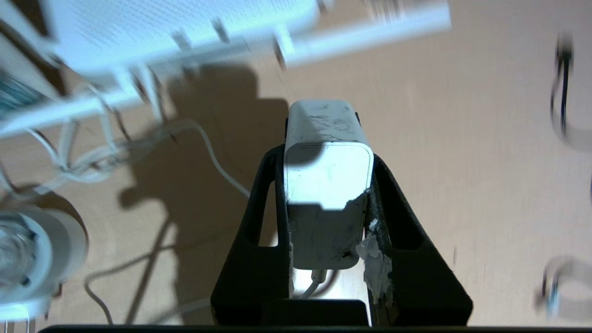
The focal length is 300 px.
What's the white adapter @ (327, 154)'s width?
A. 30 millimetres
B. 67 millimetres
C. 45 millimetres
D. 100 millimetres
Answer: A. 30 millimetres
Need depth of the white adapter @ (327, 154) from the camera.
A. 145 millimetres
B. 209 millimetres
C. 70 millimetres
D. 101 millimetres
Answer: D. 101 millimetres
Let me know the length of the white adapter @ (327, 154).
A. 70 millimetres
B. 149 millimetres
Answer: A. 70 millimetres
